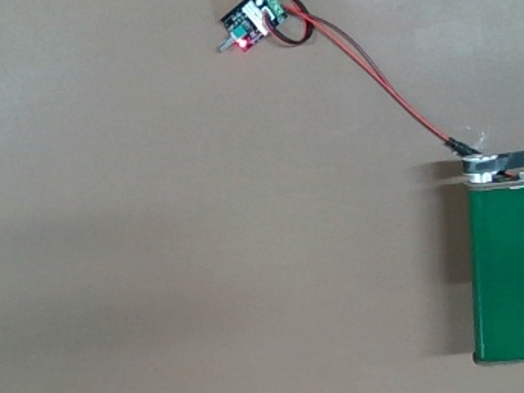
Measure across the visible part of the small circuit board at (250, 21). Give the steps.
Actual size ≈ 6.4 cm
Edges: (218, 47), (276, 0)
Size in the image = sqrt((276 - 218)^2 + (47 - 0)^2) = 75 px
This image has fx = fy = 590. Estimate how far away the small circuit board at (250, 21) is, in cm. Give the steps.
Depth = focal length * actual size / size in the image = 590 * 6.4 / 75 = 50.3 cm
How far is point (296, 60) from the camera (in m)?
0.52
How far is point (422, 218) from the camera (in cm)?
54.9
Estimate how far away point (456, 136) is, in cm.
53.4
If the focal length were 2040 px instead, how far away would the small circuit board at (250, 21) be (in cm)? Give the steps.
Depth = focal length * actual size / size in the image = 2040 * 6.4 / 75 = 174.1 cm
